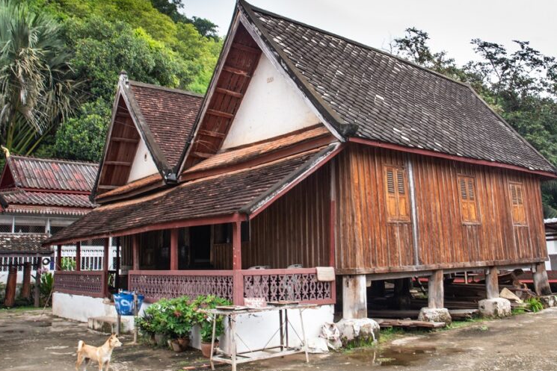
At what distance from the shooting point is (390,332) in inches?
484

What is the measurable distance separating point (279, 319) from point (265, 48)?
583 centimetres

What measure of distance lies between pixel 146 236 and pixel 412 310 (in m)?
8.46

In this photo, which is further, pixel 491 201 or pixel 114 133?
pixel 114 133

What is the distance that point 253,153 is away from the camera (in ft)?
43.5

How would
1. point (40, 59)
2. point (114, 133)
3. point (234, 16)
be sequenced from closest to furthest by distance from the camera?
point (234, 16)
point (114, 133)
point (40, 59)

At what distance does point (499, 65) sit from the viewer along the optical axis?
4024cm

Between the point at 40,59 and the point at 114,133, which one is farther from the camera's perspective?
the point at 40,59

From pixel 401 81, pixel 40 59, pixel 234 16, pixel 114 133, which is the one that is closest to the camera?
pixel 234 16

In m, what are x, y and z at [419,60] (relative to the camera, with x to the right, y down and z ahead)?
(9.56, -8.49, 38.50)

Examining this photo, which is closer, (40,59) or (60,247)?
(60,247)

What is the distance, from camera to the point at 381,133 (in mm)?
11467

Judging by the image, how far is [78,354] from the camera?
884 cm

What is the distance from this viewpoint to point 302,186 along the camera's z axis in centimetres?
1224

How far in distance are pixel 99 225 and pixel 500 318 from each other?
1054cm

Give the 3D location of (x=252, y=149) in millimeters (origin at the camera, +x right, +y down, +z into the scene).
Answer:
(-608, -847, 13697)

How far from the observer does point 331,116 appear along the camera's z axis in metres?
10.8

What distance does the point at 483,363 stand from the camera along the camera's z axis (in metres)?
8.94

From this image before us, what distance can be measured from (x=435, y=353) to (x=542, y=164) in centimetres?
843

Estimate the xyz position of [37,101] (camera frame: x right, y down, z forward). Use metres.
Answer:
(-14.01, -4.91, 34.69)

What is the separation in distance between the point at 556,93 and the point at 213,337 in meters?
36.4

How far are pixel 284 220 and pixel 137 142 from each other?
7.60 meters

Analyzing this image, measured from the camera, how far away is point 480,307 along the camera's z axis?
14.4 m
